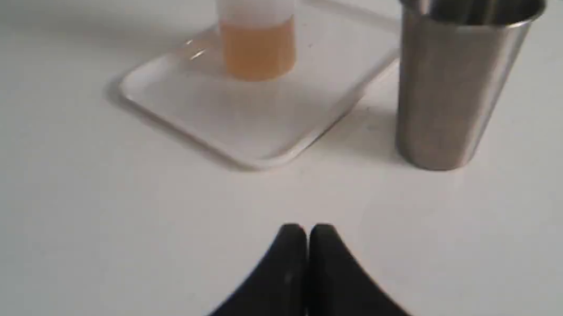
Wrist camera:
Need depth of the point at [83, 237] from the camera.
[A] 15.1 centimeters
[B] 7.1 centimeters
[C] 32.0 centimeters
C
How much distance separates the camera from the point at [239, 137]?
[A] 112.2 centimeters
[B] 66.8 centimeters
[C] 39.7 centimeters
C
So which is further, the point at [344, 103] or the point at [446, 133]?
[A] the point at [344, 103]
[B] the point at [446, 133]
A
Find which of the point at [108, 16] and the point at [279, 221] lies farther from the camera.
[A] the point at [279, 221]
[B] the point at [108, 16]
B
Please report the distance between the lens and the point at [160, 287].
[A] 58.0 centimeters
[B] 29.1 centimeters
B
